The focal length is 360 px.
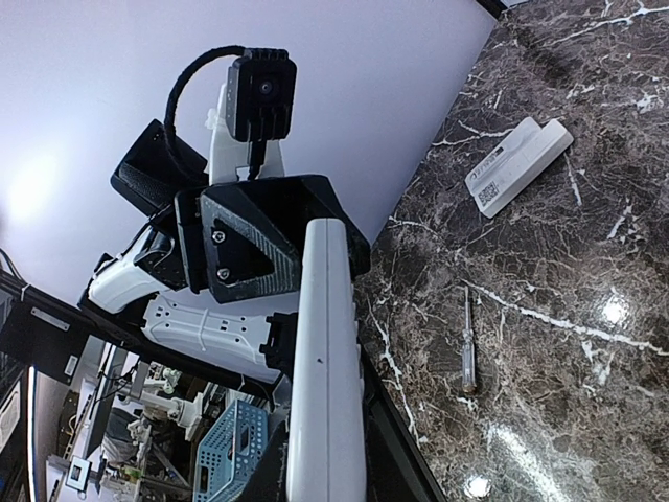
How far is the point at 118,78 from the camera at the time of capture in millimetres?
511

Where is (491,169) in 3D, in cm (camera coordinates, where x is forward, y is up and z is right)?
(41.8, 10.5, 21.5)

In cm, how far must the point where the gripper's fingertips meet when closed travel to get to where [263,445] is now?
69.7

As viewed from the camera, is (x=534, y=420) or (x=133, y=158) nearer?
(x=133, y=158)

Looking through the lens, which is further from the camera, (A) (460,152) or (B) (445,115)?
(B) (445,115)

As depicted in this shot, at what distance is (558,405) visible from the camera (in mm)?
243

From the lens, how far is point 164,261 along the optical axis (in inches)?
12.29

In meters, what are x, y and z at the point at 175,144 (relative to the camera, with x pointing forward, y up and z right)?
(0.245, 0.080, -0.112)

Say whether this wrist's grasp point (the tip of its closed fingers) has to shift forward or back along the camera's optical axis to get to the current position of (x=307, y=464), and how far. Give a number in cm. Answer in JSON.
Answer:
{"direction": "back", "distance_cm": 3.2}

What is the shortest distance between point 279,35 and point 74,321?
0.703m

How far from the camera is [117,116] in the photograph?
533 millimetres

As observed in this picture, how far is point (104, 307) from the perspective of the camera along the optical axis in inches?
16.90

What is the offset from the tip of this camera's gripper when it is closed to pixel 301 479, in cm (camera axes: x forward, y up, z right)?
(-3.4, 0.8, -0.5)

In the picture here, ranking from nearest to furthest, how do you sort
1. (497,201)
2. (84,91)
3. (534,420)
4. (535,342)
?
1. (534,420)
2. (535,342)
3. (497,201)
4. (84,91)

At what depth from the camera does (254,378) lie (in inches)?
30.68

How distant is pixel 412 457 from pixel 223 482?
2.039ft

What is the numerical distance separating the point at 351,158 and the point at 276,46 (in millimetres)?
249

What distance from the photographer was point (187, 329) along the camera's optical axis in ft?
1.601

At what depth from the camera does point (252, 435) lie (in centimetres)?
67.4

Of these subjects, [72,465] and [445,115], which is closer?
[445,115]

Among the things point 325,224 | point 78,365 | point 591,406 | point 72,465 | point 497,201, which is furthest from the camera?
point 72,465

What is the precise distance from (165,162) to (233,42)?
1.359 ft

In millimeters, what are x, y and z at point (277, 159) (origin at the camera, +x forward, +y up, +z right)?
(231, 61, -31)

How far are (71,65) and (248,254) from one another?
0.606 metres

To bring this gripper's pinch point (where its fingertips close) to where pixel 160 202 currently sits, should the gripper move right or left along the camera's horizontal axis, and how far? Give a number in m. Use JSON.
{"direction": "left", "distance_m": 0.131}

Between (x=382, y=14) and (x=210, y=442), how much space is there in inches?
41.56

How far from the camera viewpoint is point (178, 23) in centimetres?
50.3
